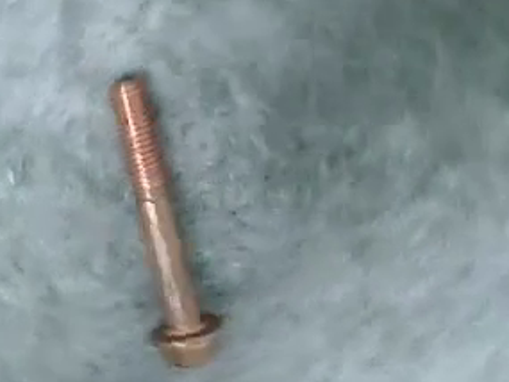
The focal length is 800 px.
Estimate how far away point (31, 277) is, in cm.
21.8
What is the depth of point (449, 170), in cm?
21.8
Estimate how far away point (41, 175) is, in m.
0.209
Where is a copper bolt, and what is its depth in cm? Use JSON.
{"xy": [161, 216], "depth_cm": 21.2}
